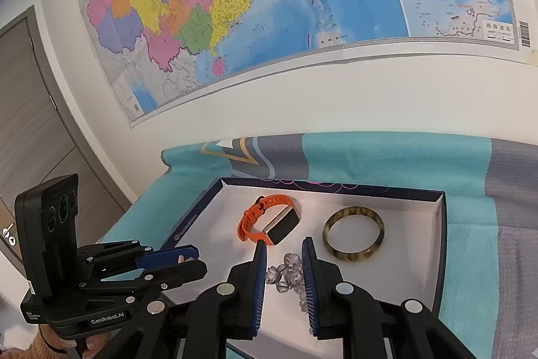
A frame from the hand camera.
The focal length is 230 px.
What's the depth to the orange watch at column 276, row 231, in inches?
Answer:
9.2in
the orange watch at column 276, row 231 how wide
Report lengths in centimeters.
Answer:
6.6cm
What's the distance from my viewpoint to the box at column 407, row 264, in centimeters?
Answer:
16.9cm
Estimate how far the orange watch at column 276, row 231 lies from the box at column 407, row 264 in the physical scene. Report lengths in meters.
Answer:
0.134m
